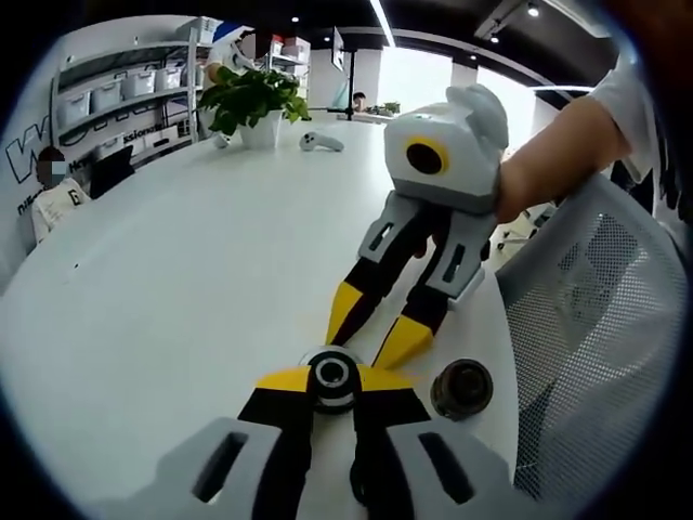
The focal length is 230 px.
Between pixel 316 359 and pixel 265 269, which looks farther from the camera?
pixel 265 269

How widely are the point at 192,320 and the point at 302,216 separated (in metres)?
0.19

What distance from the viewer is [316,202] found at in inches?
13.20

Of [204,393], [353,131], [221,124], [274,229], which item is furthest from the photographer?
[353,131]

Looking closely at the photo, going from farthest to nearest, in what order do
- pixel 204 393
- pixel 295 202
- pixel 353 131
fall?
pixel 353 131, pixel 295 202, pixel 204 393

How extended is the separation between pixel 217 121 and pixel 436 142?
2.390 ft

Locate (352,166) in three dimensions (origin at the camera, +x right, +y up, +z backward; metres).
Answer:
(0.020, 0.227, -0.499)

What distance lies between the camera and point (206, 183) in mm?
400

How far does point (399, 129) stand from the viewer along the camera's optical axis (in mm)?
113

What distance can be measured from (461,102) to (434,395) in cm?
18.5

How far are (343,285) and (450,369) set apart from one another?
9.5cm

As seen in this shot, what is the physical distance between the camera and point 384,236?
0.16 meters

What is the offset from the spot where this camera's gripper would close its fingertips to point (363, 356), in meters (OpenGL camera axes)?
(0.010, -0.007, -0.036)

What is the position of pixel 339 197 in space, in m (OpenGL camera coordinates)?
(-0.007, 0.106, -0.354)

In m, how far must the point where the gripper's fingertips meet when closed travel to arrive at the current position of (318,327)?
0.06

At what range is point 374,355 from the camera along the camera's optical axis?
0.502 feet

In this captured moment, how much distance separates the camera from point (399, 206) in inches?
6.60

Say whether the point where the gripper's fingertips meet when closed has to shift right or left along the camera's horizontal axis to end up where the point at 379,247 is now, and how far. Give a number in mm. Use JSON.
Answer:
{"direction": "right", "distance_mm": 22}

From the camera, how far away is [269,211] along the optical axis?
0.30 meters

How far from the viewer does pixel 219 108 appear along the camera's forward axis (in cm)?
51.3

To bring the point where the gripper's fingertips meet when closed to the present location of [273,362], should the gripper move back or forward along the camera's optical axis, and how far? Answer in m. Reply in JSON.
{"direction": "forward", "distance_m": 0.027}

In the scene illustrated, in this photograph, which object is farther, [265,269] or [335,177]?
[335,177]

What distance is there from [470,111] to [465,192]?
5.1 cm

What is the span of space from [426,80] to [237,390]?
5520mm

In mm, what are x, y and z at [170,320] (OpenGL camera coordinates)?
(-151, -49, -155)

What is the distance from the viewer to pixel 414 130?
0.355ft

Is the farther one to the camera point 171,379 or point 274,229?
point 274,229
